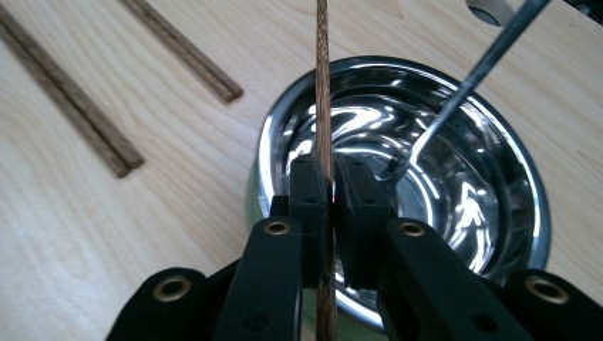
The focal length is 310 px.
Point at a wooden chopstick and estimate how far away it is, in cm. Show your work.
Location: (123, 158)
Opposite edges: (54, 98), (72, 83)
Span in the image = sqrt((72 - 54)**2 + (98 - 83)**2) = 23 px
Physical span ~ 1.4 cm
Depth = focal length * physical span / span in the image = 310 * 1.4 / 23 = 18.9 cm
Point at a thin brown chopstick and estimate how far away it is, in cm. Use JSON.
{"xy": [324, 290], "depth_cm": 8.5}
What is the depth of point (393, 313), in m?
0.070
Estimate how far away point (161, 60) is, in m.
0.208
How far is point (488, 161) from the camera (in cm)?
16.4
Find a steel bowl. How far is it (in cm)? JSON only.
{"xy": [470, 188], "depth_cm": 16.8}
